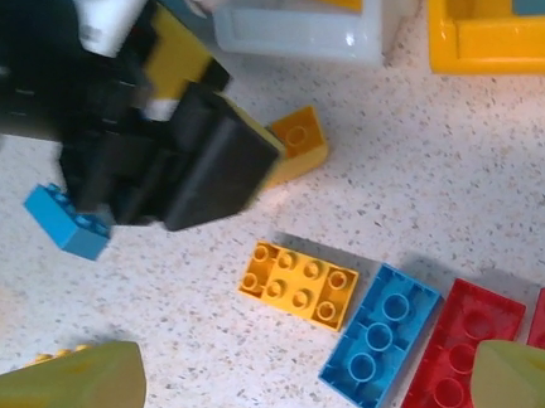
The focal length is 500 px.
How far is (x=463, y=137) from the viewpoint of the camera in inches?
10.57

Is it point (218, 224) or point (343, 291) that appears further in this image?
point (218, 224)

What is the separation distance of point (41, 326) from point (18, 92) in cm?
23.9

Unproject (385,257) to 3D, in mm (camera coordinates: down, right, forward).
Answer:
(29, 61, 265)

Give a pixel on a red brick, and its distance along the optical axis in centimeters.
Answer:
[463, 358], 21.4 centimeters

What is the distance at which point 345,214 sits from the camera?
0.285 metres

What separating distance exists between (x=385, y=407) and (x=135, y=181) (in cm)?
15.0

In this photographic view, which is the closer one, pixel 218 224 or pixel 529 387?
pixel 529 387

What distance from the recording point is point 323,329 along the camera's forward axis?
267 millimetres

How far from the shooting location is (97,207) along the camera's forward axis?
0.195 metres

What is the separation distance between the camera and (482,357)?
8.8 cm

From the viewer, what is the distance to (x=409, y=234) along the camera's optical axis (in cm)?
26.4

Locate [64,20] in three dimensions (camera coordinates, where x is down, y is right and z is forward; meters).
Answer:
(-0.065, -0.074, 0.176)

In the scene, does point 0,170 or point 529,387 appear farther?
point 0,170

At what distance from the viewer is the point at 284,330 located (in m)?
0.277

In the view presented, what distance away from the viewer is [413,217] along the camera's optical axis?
26.6cm

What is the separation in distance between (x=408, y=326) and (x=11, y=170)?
36.8cm

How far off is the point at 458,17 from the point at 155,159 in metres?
0.187

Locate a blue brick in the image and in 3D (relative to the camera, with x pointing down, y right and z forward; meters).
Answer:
[380, 338], at (0.064, 0.051, 0.235)
